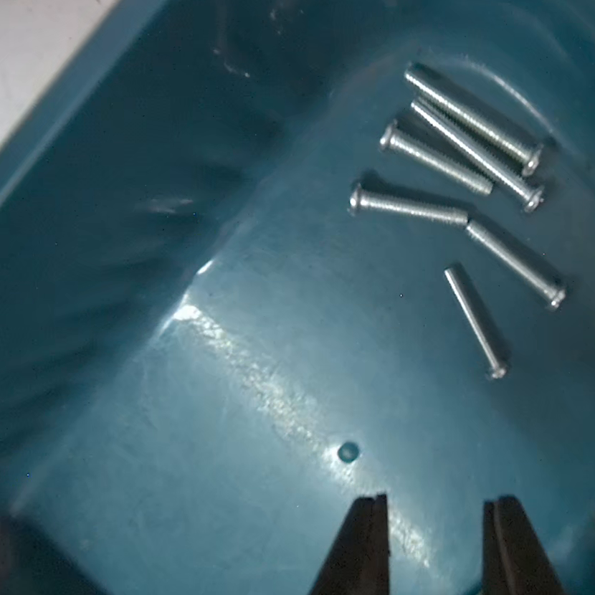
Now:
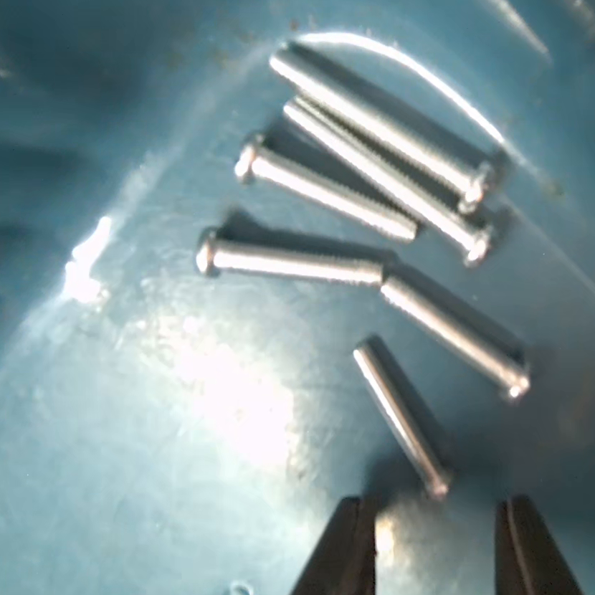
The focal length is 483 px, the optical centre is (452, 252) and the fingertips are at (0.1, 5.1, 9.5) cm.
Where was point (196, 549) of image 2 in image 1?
[324, 412]
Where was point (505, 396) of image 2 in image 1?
[548, 308]
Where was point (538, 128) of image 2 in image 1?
[578, 123]
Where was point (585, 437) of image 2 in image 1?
out of view
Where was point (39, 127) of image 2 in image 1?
[261, 107]
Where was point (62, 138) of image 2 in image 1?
[273, 116]
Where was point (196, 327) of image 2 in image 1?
[340, 248]
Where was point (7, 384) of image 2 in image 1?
[212, 282]
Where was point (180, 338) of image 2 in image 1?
[329, 256]
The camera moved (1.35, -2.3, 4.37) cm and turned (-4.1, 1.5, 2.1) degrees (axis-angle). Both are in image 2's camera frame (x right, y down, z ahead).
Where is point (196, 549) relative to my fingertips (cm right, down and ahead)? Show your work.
Match in image 1: (324, 412)
Lens distortion: small
Without the rotation = (324, 412) rotated by (4.1, -1.5, -2.1) degrees = (318, 380)
Shift in y = 380 − 549 = -169 px
Pixels from centre = 380 − 252 = 128 px
Depth = (focal length × move down − pixels from centre × move ahead) ÷ shift = (483 × (-2.3) − 128 × 4.37) ÷ (-169) = (-1110.9 − 559.36) ÷ (-169) = -1670.26 ÷ (-169) = 9.9 cm
Right of the camera ≈ -5.3 cm
Down from the camera ≈ 5.7 cm
From the fingertips = (right, down, depth) − fingertips = (-5.3, 5.7, 9.9) − (0.1, 5.1, 9.5) = (-5.4, 0.6, 0.4) cm
Between the fingers? no
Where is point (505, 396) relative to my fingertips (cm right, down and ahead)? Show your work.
Match in image 1: (548, 308)
Lens distortion: small
Without the rotation = (548, 308) rotated by (4.1, -1.5, -2.1) degrees = (536, 270)
Shift in y = 270 − 396 = -126 px
Pixels from centre = 270 − 252 = 18 px
Depth = (focal length × move down − pixels from centre × move ahead) ÷ shift = (483 × (-2.3) − 18 × 4.37) ÷ (-126) = (-1110.9 − 78.66) ÷ (-126) = -1189.56 ÷ (-126) = 9.4 cm
Right of the camera ≈ 1.0 cm
Down from the camera ≈ 2.6 cm
From the fingertips = (right, down, depth) − fingertips = (1.0, 2.6, 9.4) − (0.1, 5.1, 9.5) = (0.9, -2.5, -0.1) cm
Between the fingers? no
